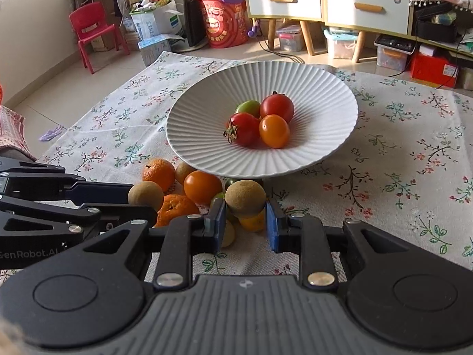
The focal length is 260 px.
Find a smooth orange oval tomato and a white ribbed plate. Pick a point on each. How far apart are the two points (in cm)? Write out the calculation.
Smooth orange oval tomato: pixel (272, 127), depth ≈ 25.3 cm
White ribbed plate: pixel (326, 107), depth ≈ 27.7 cm
Difference in the image plane ≈ 6.9 cm
Depth difference = 27.7 − 25.3 = 2.4 cm
Distance = √(difference in the image plane² + depth difference²) = √(6.9² + 2.4²) = 7.3 cm
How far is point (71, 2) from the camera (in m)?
1.724
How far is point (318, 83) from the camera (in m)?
0.306
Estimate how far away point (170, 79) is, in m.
0.449
